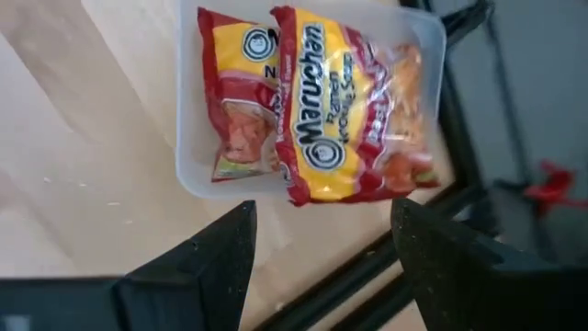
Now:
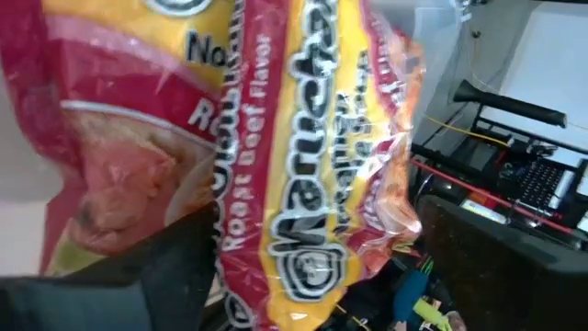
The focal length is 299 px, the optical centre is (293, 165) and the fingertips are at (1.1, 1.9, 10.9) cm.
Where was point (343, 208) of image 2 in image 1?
[344, 129]
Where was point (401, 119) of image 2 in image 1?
[394, 86]
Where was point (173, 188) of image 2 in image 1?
[264, 136]
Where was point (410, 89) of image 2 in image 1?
[397, 70]
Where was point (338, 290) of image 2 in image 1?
[344, 171]
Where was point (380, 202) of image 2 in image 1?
[389, 138]
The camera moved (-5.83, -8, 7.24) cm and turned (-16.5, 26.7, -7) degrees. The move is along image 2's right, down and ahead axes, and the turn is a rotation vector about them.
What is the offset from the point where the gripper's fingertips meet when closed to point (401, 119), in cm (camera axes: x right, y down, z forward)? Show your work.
Match in image 1: (394, 86)
Lens distortion: small
With the camera's turn undone = (394, 86) rotated by (16.5, -26.7, 7) degrees = (269, -5)
Parallax in x = 269 - 401 = -132 px
Pixels from centre = 269 - 293 = -24 px
Depth = (focal length * move right - pixels from centre * move ahead) / parallax = (299 * (-5.83) - (-24) * 7.24) / (-132) = (-1743.17 - (-173.76)) / (-132) = -1569.41 / (-132) = 11.9 cm
Right of the camera = (x - centre x) * depth / focal length = (401 - 293) * 11.9 / 299 = 4.3 cm
Down from the camera = (y - centre y) * depth / focal length = (119 - 165) * 11.9 / 299 = -1.8 cm
From the fingertips = (right, down, depth) - fingertips = (4.3, -1.8, 11.9) - (1.1, 1.9, 10.9) = (3.2, -3.7, 1.0) cm
If I closed now, would that point be between the fingertips? no
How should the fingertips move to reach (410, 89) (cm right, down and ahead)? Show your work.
Match in image 1: (397, 70)
Lens distortion: small
With the camera's turn undone = (397, 70) rotated by (16.5, -26.7, 7) degrees = (274, -22)
Parallax in x = 274 - 410 = -136 px
Pixels from centre = 274 - 293 = -19 px
Depth = (focal length * move right - pixels from centre * move ahead) / parallax = (299 * (-5.83) - (-19) * 7.24) / (-136) = (-1743.17 - (-137.56)) / (-136) = -1605.61 / (-136) = 11.8 cm
Right of the camera = (x - centre x) * depth / focal length = (410 - 293) * 11.8 / 299 = 4.6 cm
Down from the camera = (y - centre y) * depth / focal length = (89 - 165) * 11.8 / 299 = -3.0 cm
From the fingertips = (right, down, depth) - fingertips = (4.6, -3.0, 11.8) - (1.1, 1.9, 10.9) = (3.5, -4.9, 0.9) cm
If I closed now, would that point be between the fingertips? no
